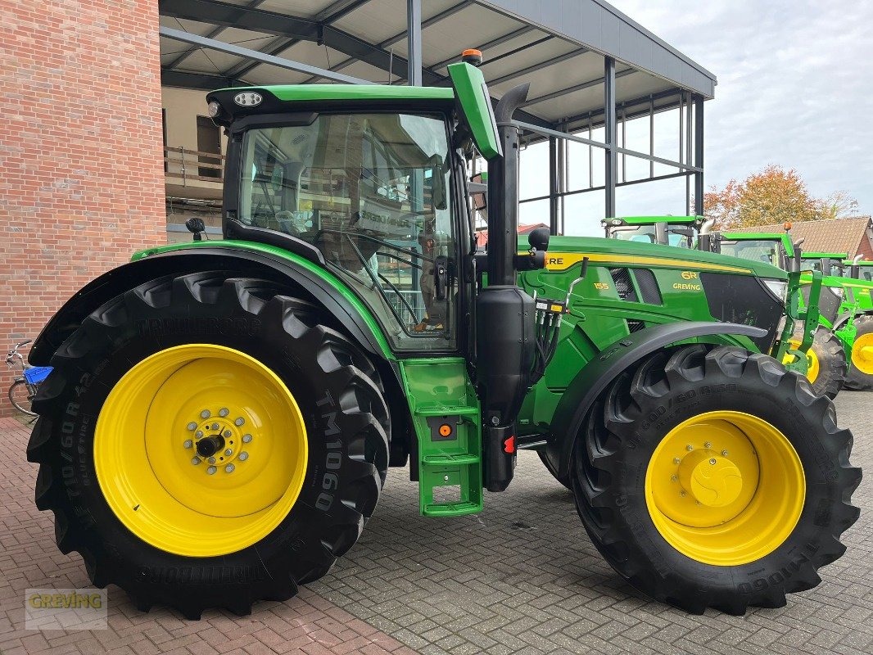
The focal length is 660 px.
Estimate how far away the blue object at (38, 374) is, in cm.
770.7
